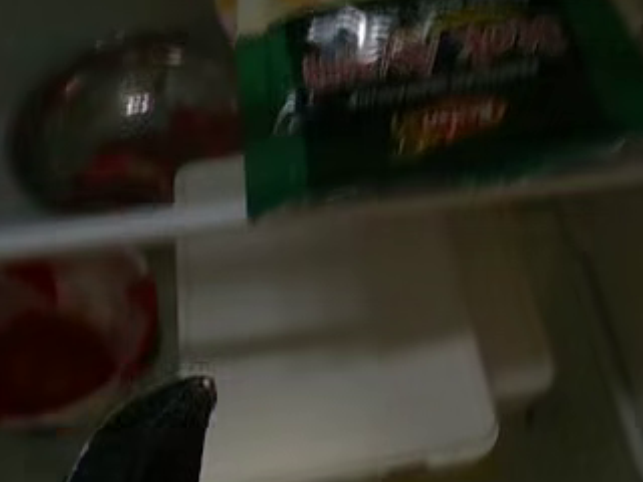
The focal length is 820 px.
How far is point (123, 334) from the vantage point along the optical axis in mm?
471

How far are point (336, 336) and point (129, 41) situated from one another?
26.5 cm

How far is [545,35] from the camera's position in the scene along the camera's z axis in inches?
10.71

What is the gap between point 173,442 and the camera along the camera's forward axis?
92 mm

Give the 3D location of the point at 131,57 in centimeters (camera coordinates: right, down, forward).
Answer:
(-12.2, -11.8, 53.3)

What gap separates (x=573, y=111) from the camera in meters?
0.26

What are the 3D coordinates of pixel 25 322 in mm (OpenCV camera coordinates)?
(-170, 47, 476)

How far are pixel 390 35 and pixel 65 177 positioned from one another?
299mm

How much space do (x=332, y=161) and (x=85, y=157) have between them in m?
0.31

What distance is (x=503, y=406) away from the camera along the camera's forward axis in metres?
0.38

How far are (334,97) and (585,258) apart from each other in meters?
0.28

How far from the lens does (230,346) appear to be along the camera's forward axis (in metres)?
0.39

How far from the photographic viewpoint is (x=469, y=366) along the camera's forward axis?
36.6 centimetres

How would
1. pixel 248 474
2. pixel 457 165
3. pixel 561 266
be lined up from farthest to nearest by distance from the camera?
pixel 561 266
pixel 248 474
pixel 457 165

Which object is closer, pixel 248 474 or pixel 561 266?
pixel 248 474

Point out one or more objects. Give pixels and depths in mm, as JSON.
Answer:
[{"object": "green snack packet", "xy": [449, 49], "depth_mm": 268}, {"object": "white container", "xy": [356, 360], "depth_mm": 377}]

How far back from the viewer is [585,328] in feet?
1.53

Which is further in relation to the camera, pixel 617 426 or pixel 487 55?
pixel 617 426
